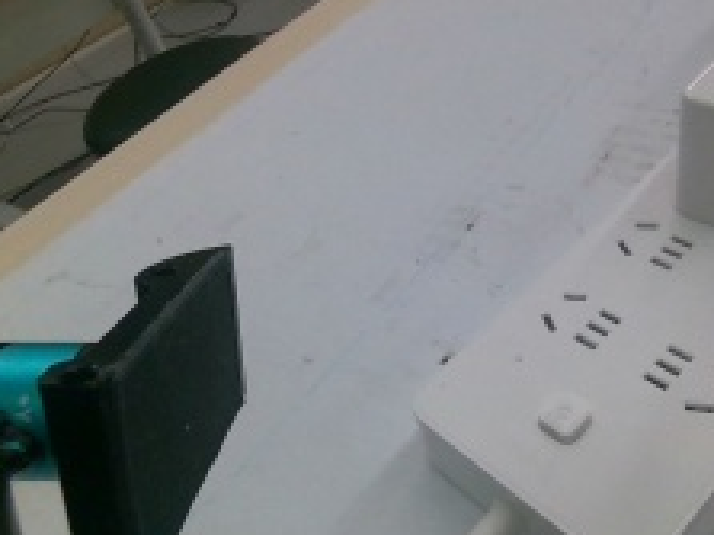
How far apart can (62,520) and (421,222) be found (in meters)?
0.19

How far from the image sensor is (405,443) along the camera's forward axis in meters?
0.24

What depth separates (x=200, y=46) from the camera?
1095mm

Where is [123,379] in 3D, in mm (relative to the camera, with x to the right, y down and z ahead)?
(-23, 11, 71)

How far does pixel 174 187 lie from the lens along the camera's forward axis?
0.40 meters

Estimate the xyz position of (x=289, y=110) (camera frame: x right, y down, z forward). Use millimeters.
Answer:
(-39, -95, 428)

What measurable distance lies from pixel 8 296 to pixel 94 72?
202.6cm

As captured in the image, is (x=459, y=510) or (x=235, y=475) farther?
(x=235, y=475)

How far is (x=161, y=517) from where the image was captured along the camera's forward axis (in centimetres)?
7.9

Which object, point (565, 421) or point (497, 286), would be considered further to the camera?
point (497, 286)

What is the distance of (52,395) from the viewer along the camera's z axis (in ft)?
0.23

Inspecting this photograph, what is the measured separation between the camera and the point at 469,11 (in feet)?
1.51

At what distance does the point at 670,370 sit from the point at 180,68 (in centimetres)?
98.3

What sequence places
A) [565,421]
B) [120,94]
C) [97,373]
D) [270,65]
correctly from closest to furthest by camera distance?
[97,373] < [565,421] < [270,65] < [120,94]

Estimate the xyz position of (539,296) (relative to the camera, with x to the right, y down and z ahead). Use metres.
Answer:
(0.062, 0.010, 0.232)

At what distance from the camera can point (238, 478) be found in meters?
0.25

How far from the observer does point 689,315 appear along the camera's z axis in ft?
0.69

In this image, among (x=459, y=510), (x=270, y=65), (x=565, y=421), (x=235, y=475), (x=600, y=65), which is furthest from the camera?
(x=270, y=65)

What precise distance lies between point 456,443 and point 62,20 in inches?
69.49

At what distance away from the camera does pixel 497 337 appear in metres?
0.22

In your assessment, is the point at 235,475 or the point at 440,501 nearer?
the point at 440,501

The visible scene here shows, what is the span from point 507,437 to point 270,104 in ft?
0.99

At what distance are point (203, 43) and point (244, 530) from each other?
0.98 meters
